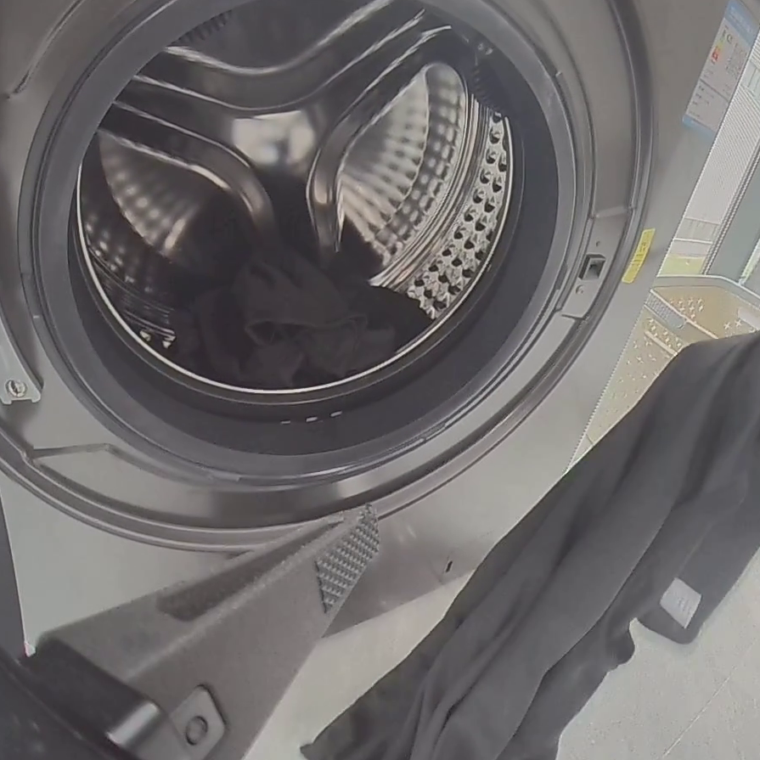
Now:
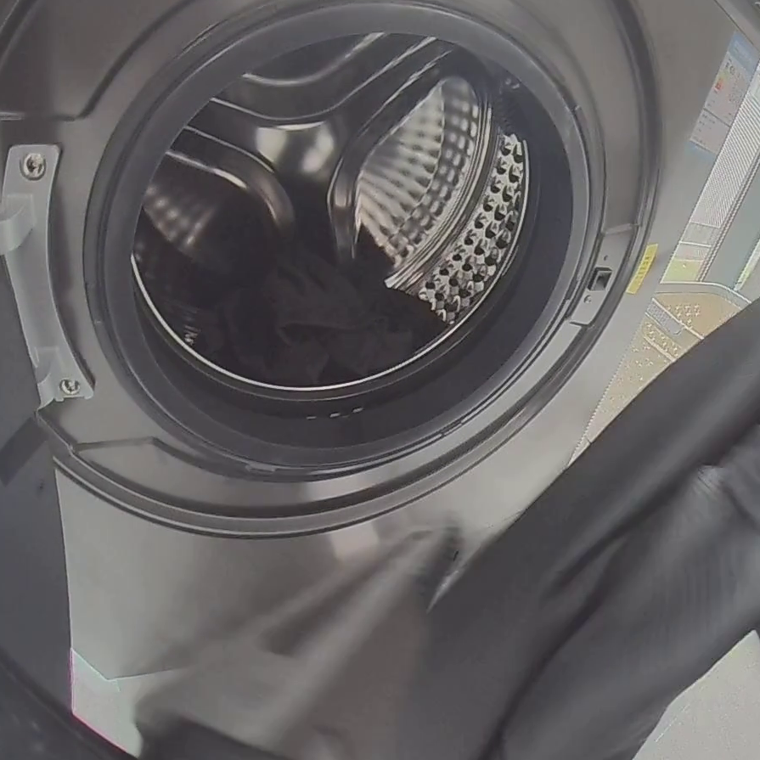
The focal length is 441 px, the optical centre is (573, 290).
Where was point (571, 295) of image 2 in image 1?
[561, 285]
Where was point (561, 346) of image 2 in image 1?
[554, 341]
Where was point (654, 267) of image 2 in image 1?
[650, 258]
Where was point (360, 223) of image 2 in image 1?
[344, 220]
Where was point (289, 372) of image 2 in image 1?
[262, 374]
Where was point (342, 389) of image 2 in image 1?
[319, 391]
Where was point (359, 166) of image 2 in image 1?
[340, 158]
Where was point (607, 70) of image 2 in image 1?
[592, 33]
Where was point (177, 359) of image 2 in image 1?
[134, 360]
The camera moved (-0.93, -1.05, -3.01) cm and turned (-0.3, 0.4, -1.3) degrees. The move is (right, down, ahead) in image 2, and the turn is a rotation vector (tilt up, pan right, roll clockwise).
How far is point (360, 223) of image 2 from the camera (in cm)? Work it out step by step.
Match in image 1: (344, 220)
Lens distortion: too large to triangulate
Estimated depth ≈ 51.7 cm
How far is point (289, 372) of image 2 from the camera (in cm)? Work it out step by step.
Match in image 1: (262, 374)
Lens distortion: too large to triangulate
Estimated depth ≈ 33.0 cm
